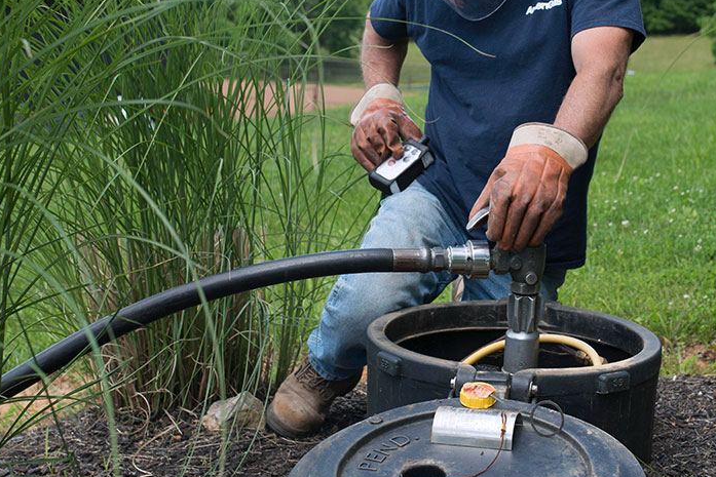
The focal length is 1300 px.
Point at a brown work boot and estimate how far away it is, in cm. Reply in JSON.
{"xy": [304, 400], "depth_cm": 250.2}
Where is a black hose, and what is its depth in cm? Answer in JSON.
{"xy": [194, 299], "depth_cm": 200.8}
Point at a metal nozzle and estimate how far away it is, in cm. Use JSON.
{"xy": [447, 261], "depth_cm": 218.2}
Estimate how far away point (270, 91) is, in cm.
247.6
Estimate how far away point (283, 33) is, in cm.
242.2
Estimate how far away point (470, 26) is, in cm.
277.3
